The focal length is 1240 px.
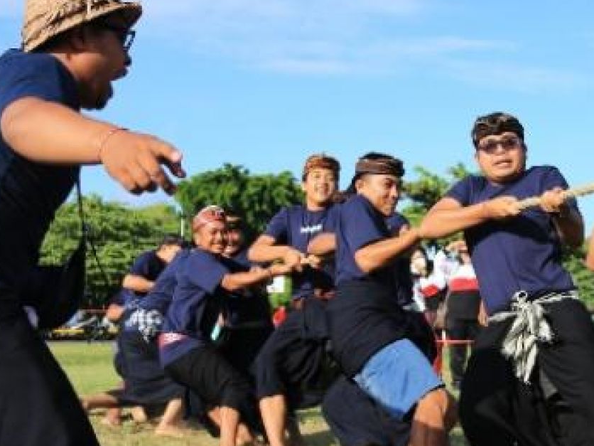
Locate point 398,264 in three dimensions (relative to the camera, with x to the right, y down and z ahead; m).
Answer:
(0.58, 0.24, 7.09)

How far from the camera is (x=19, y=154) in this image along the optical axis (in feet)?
10.5

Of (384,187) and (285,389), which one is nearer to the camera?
(384,187)

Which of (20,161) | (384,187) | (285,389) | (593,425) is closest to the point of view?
(20,161)

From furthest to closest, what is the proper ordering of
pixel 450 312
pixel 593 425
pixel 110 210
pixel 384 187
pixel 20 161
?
pixel 110 210, pixel 450 312, pixel 384 187, pixel 593 425, pixel 20 161

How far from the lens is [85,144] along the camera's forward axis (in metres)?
2.95

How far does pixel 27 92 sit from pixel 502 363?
306 cm

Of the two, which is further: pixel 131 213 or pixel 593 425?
pixel 131 213

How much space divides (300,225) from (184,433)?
115 inches

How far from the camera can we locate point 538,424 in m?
5.55

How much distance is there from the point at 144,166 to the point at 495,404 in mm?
3144

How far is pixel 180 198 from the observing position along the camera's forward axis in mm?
49876

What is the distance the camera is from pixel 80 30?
3.64 meters

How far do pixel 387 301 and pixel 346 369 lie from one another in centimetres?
43

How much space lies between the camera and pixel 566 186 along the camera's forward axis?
5.60m

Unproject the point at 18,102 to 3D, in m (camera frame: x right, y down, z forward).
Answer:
(-0.67, -0.29, 3.14)

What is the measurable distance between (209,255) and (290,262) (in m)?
1.22

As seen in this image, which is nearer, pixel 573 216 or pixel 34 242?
pixel 34 242

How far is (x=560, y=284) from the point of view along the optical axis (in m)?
5.65

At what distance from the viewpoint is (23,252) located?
11.6ft

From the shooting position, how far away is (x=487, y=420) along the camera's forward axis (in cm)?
557

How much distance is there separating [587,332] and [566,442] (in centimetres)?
51

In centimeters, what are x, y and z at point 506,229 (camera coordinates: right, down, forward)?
(97, 3, 571)
